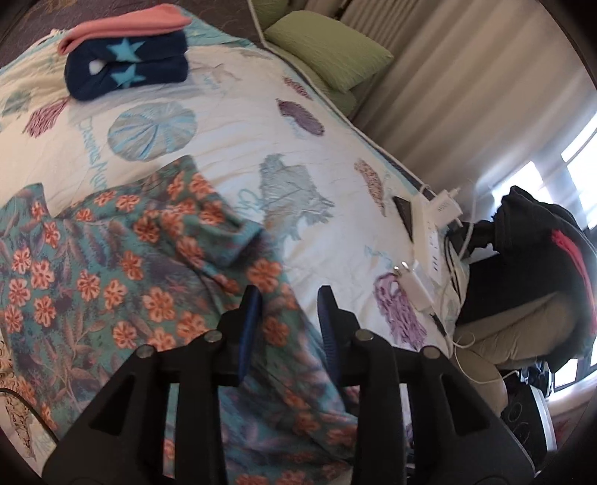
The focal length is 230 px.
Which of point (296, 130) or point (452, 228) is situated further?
point (452, 228)

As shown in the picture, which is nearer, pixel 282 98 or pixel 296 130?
pixel 296 130

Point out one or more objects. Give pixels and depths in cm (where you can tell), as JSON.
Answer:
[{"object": "seashell-print quilt", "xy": [242, 123], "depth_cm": 27.0}, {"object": "dark bag", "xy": [541, 261]}, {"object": "teal floral garment", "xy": [112, 268], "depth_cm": 11.8}, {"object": "white power strip", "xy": [432, 232], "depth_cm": 35.5}]

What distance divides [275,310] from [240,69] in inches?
19.15

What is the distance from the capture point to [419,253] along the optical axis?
322 mm

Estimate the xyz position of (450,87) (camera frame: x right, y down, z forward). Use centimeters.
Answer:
(68.1, -62.0, 63.1)

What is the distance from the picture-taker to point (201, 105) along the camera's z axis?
0.254 meters

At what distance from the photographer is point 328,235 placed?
0.741ft

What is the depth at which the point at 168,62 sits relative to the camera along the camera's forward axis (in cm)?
22.2

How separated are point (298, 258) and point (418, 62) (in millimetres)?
1044

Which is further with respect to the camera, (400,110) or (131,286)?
(400,110)

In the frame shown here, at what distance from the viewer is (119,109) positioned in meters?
0.194

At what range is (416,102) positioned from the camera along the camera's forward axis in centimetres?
78.4

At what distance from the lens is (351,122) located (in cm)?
107.6

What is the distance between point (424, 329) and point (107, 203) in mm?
355

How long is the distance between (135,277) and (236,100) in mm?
298

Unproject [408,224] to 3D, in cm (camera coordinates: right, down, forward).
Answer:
(21.7, -1.9, 37.7)

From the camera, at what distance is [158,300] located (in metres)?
0.123
